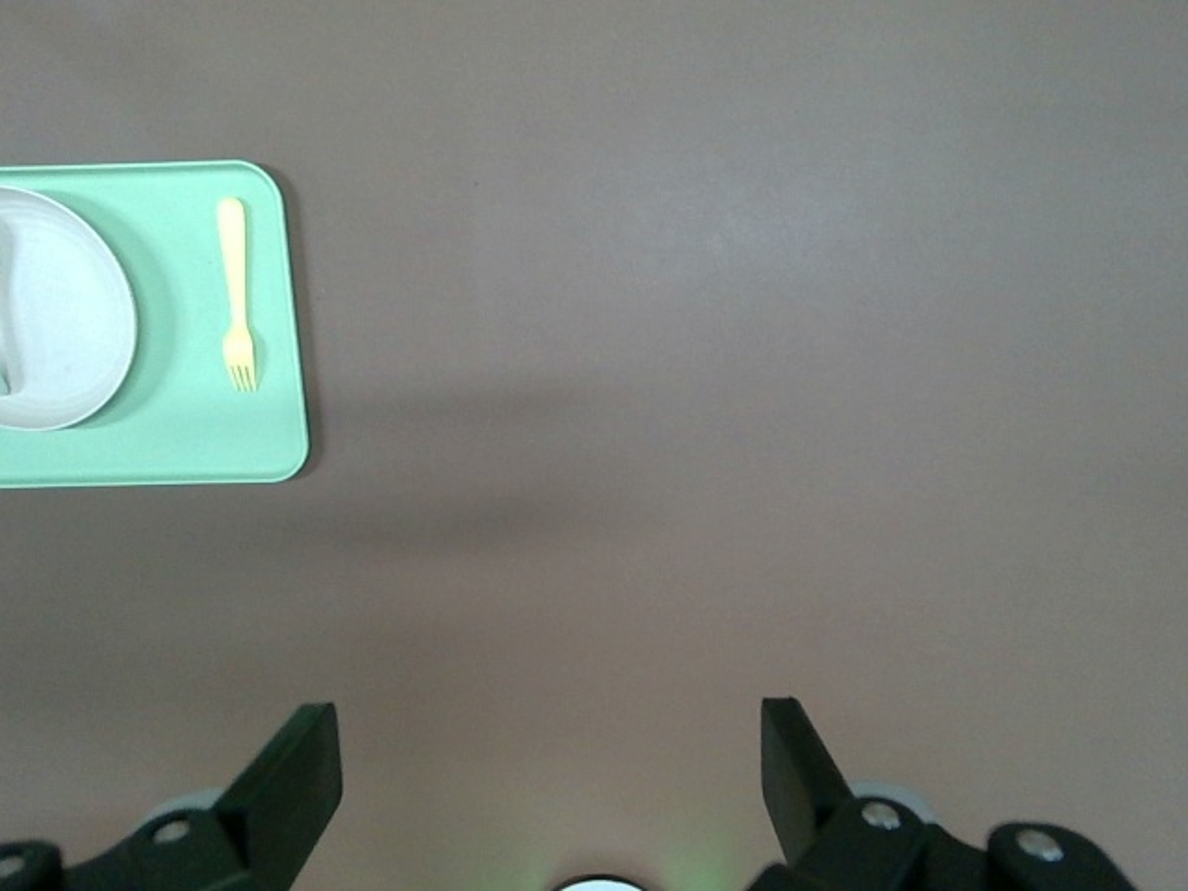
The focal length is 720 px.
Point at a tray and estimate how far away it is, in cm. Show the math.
Location: (175, 426)
Opposite edges: (147, 165), (154, 484)
Size in the image = sqrt((154 - 147)**2 + (484 - 165)**2) = 319 px
True size ~ 26.8 cm
Distance from the camera = focal length * true size / size in the image = 720 * 26.8 / 319 = 60.5 cm
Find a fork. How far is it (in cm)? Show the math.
Location: (232, 231)
Opposite edges: (227, 197), (241, 390)
Size in the image = sqrt((241 - 227)**2 + (390 - 197)**2) = 194 px
True size ~ 15.7 cm
Distance from the camera = focal length * true size / size in the image = 720 * 15.7 / 194 = 58.3 cm
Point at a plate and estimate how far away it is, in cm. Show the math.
Location: (67, 310)
Opposite edges: (68, 208), (68, 426)
Size in the image = 426 - 208 = 218 px
True size ~ 18.0 cm
Distance from the camera = focal length * true size / size in the image = 720 * 18.0 / 218 = 59.4 cm
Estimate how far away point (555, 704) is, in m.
0.668
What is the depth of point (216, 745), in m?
0.685
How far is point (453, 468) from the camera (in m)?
0.625
